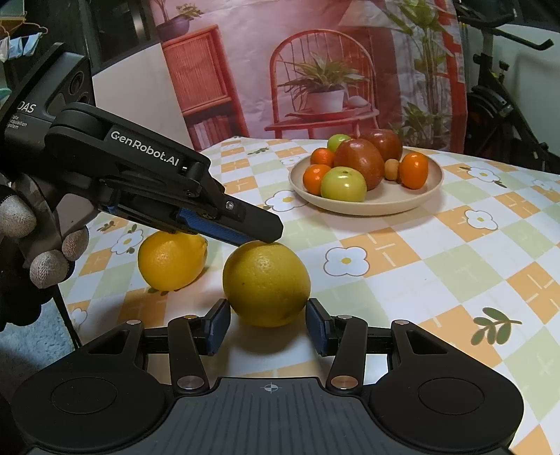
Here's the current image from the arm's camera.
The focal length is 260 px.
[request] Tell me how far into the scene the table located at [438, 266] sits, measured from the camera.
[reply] Around 7.1 inches
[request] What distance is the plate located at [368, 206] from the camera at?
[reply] Around 8.9 inches
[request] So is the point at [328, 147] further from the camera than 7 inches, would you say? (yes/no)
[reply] Yes
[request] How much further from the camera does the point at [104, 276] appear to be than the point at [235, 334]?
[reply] Around 3.9 inches
